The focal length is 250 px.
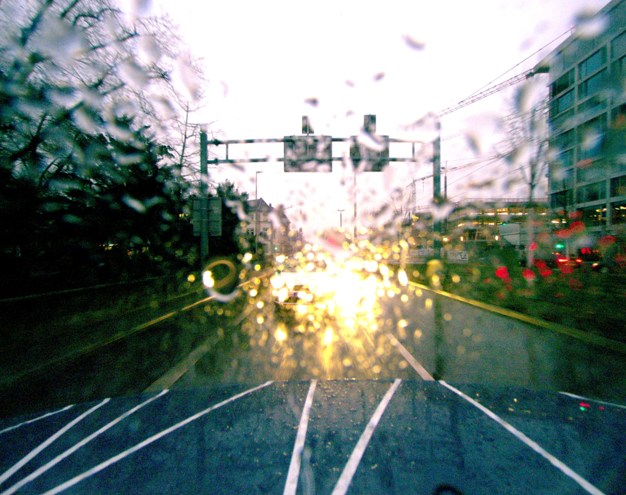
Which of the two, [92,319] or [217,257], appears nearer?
[92,319]

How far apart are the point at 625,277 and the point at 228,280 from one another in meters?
22.2

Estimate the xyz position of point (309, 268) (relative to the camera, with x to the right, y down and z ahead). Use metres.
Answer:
(-0.08, 0.55, 6.45)

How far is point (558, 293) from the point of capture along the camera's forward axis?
8.39 m

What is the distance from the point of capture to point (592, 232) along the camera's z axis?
116 feet

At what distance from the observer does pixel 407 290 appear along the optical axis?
33.1 feet

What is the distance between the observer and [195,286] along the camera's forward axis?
9.66 metres

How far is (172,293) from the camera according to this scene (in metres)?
8.13

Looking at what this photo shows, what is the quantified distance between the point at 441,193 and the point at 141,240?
51.9 feet

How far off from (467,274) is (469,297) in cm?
870

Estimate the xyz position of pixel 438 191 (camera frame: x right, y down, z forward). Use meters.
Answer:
(5.87, -2.58, 11.53)

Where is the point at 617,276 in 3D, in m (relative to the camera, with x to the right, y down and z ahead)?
(17.41, 1.67, 13.92)

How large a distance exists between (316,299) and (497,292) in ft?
23.6

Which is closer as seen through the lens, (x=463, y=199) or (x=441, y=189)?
(x=441, y=189)

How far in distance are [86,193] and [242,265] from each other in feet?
35.9

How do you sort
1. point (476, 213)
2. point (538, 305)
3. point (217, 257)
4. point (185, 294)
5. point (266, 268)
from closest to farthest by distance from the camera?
point (538, 305) → point (185, 294) → point (217, 257) → point (266, 268) → point (476, 213)

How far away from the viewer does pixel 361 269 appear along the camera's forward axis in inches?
679

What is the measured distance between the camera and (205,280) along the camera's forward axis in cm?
1050

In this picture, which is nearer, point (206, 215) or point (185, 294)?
point (185, 294)

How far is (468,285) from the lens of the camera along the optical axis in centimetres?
1082

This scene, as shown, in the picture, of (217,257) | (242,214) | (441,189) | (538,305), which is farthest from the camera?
(242,214)

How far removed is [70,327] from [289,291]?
4.39 m

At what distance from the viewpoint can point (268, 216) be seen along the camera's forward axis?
205ft
